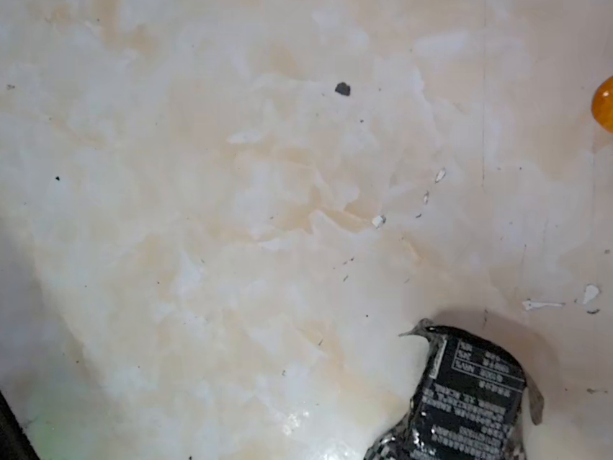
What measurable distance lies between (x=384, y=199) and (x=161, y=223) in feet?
0.353

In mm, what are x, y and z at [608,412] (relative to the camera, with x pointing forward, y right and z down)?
(148, 107, 61)

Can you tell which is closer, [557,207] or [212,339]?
[557,207]

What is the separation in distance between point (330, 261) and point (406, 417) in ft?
0.229

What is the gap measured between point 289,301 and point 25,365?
13.7cm

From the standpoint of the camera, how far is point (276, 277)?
0.720 feet

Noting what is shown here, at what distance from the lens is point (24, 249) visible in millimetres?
283

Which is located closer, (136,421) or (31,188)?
(136,421)

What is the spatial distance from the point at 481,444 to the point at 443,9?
17.0 centimetres

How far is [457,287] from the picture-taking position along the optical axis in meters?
0.184

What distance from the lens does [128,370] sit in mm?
241

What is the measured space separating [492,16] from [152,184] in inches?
6.76

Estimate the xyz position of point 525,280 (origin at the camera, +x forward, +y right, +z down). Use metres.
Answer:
(0.172, 0.084, 0.018)

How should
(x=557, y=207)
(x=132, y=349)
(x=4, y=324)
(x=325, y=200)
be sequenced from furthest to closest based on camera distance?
1. (x=4, y=324)
2. (x=132, y=349)
3. (x=325, y=200)
4. (x=557, y=207)

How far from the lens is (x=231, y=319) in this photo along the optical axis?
224mm

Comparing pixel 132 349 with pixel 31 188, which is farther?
pixel 31 188

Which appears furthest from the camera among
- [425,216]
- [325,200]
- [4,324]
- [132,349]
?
[4,324]

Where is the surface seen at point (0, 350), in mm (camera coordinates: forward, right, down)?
(275, -142, 57)

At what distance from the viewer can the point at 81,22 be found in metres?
0.304

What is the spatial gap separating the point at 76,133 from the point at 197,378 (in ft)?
0.448

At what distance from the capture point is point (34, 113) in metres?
0.302

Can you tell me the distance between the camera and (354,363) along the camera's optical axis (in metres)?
0.195

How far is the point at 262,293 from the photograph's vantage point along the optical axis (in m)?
0.221
